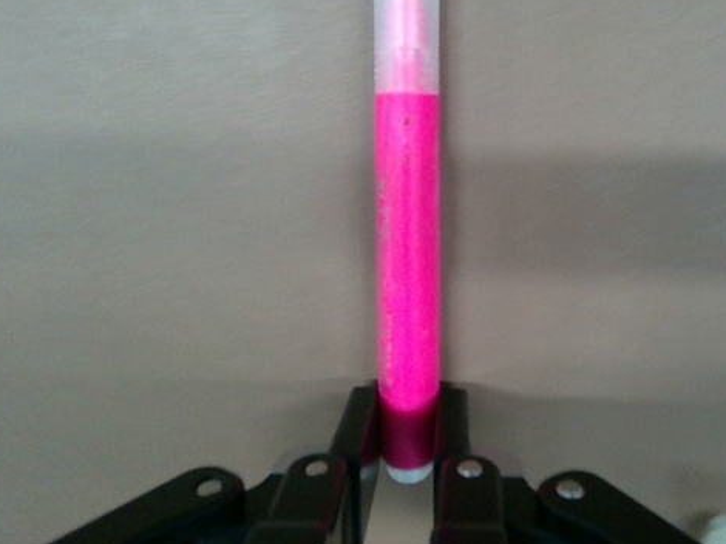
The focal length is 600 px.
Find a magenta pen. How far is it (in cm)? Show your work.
Location: (408, 223)
Opposite edges: (376, 207), (439, 207)
Size in the image = 439 - 376 = 63 px
Actual size ≈ 1.5 cm
Depth = focal length × actual size / size in the image = 600 × 1.5 / 63 = 14.3 cm
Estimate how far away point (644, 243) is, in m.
0.153
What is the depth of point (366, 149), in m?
0.153
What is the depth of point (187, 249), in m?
0.160
